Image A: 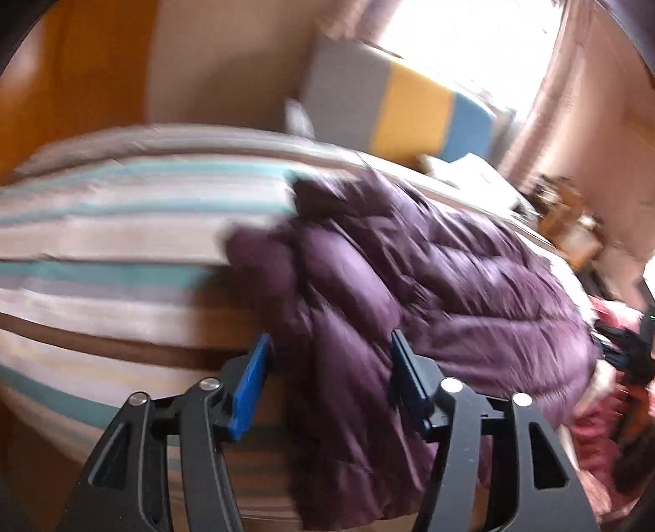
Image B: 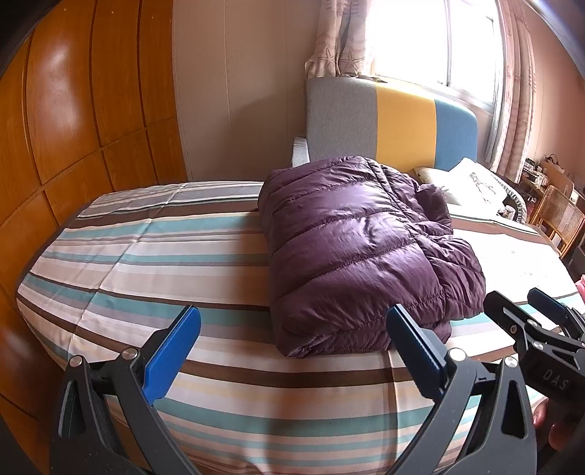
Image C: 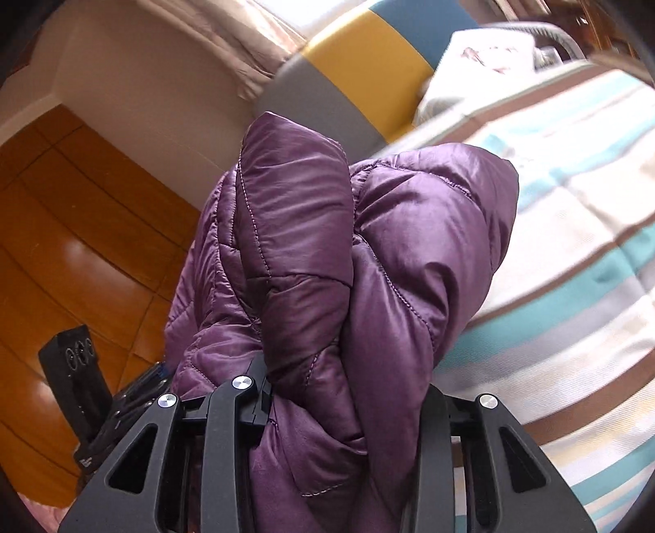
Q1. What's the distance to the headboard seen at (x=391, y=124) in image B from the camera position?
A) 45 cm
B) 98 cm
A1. B

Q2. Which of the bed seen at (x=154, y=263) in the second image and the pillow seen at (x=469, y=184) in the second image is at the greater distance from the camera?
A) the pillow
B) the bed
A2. A

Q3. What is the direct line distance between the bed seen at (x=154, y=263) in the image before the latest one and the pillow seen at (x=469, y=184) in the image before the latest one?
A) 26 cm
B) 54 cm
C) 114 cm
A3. C

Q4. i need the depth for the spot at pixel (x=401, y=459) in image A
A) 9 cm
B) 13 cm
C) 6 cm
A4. A

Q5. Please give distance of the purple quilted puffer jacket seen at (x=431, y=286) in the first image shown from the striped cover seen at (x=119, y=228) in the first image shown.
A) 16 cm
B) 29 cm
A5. B

